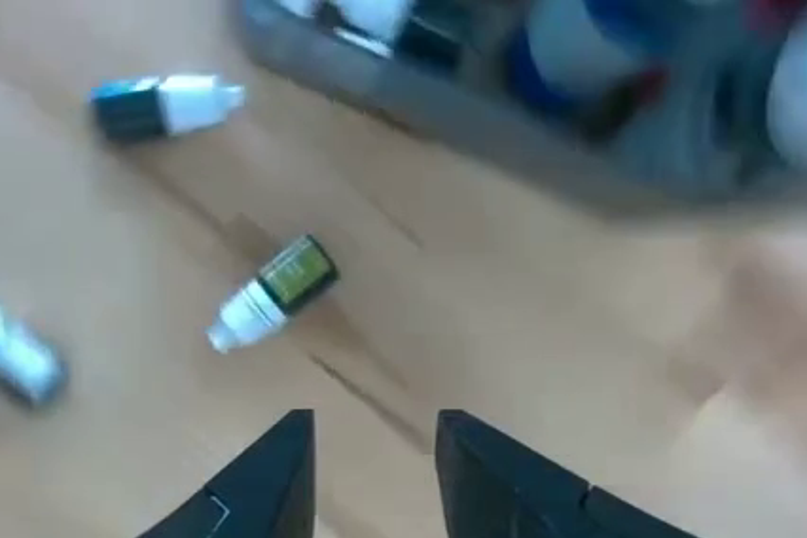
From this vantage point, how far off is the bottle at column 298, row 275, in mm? That's 199 millimetres.
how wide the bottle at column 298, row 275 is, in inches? 0.6 inches or so.
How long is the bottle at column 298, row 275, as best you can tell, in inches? Around 1.9 inches long.
